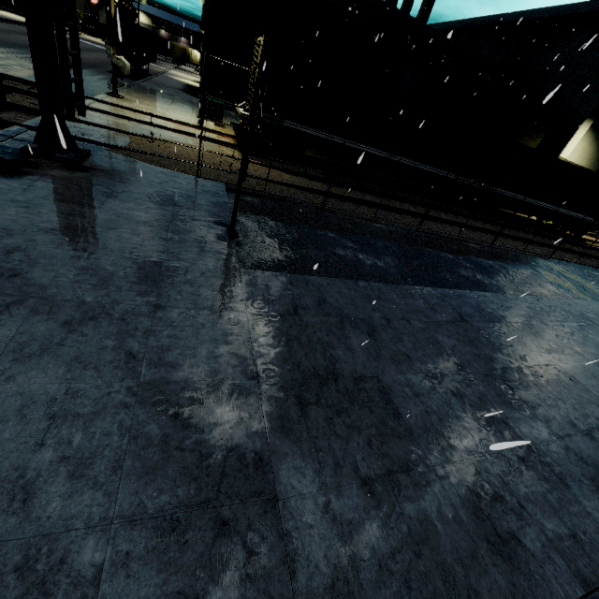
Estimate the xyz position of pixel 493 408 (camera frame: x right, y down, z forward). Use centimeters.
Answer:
(283, 159, 437)

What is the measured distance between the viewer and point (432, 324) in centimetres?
585

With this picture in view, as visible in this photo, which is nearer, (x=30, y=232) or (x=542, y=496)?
(x=542, y=496)

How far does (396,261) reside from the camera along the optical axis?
29.3 feet

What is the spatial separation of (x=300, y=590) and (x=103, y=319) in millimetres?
3346

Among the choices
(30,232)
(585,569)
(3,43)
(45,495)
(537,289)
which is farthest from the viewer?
(3,43)

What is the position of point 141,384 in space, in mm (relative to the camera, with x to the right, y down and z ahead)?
(-1627, 874, 3090)

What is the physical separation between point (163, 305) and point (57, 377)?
57.6 inches

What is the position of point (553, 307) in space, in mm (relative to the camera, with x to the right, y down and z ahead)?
(7404, 232, 8727)

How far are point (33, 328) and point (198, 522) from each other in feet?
8.83

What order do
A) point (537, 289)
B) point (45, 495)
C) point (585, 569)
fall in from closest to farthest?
point (45, 495) < point (585, 569) < point (537, 289)

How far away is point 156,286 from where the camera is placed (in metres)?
4.38

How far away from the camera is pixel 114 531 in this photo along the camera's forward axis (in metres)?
2.13

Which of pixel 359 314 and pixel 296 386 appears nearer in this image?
pixel 296 386

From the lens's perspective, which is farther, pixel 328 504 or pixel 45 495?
pixel 328 504

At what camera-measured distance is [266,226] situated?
7965mm

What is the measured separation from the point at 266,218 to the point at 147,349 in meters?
5.72

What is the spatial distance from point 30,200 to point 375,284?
261 inches

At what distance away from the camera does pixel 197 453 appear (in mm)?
2711

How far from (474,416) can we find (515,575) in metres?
1.76

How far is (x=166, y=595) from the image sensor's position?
196cm

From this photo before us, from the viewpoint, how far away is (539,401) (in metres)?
4.85

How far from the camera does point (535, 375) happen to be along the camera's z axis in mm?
5434
